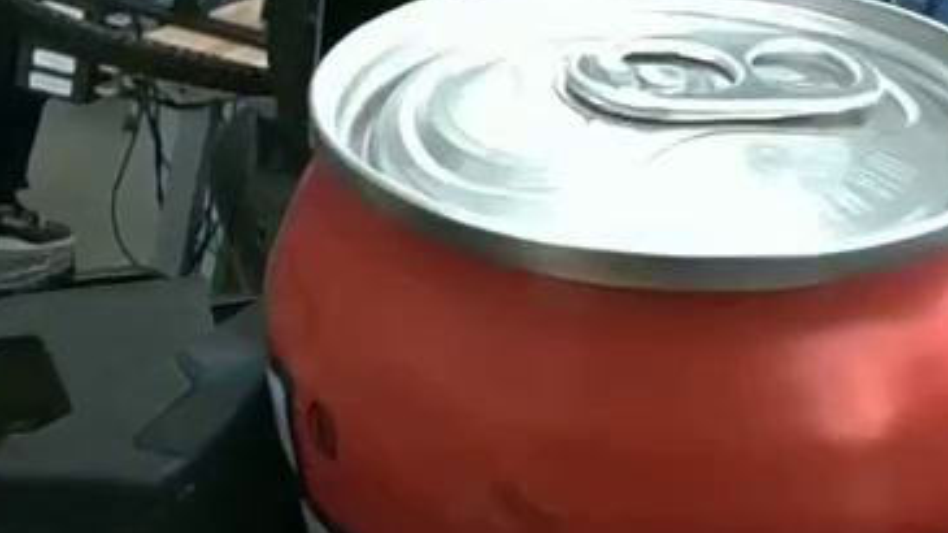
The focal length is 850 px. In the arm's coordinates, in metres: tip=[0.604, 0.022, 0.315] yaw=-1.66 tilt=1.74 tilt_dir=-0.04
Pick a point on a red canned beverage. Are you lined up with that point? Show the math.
Red canned beverage: at (676, 328)
Spot straight below the gripper: (646, 291)
Offset right in the picture ~ -0.007 m (measured parallel to the ground, though from here the point appears right of the landing spot)
Offset up in the picture ~ -0.050 m
Picture right, in the arm's axes = (cos(yaw), sin(yaw)) = (cos(-1.66), sin(-1.66)) = (-0.089, -0.996)
Picture up, in the arm's axes = (-sin(yaw), cos(yaw)) = (0.996, -0.089)
Move = offset right * picture right + offset up * picture up = -0.007 * (-0.089, -0.996) + (-0.050) * (0.996, -0.089) = (-0.049, 0.011) m
Goal = tip + move = (0.604, 0.022) + (-0.049, 0.011) = (0.555, 0.033) m
Distance to move = sqrt((-0.049)**2 + 0.011**2) = 0.050 m
Lined up (within 0.02 m)? 0.050 >= 0.02, so no
